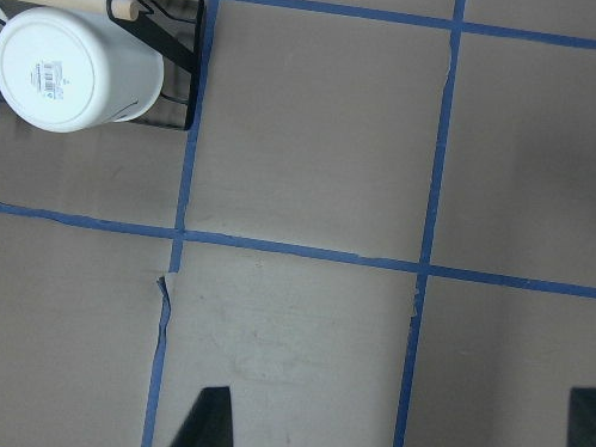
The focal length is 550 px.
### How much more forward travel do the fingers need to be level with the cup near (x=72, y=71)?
Something like 23.4 centimetres.

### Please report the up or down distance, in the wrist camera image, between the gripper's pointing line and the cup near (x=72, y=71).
12.1 centimetres up in the tool frame.

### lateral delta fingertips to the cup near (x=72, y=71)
20.7 centimetres to the left.

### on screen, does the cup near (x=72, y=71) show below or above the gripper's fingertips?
The cup near (x=72, y=71) appears above the gripper's fingertips in the image.

